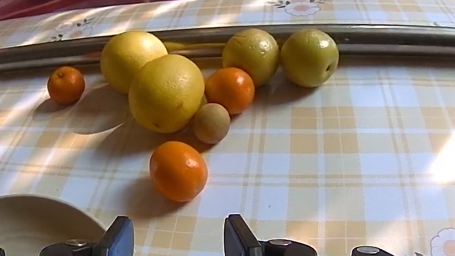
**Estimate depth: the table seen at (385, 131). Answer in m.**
From the lens, the table seen at (385, 131) is about 0.262 m away.

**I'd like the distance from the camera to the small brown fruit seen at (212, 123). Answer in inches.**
The distance between the lens and the small brown fruit seen at (212, 123) is 11.0 in.

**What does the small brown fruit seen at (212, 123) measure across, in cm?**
A gripper closing on the small brown fruit seen at (212, 123) needs an opening of about 3.0 cm.

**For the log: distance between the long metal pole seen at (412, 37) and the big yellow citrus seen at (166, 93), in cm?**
distance from the long metal pole seen at (412, 37) to the big yellow citrus seen at (166, 93) is roughly 21.8 cm

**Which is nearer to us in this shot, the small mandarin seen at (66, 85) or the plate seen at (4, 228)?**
Out of the small mandarin seen at (66, 85) and the plate seen at (4, 228), closest to the camera is the plate.

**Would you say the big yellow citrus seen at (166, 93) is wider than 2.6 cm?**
yes

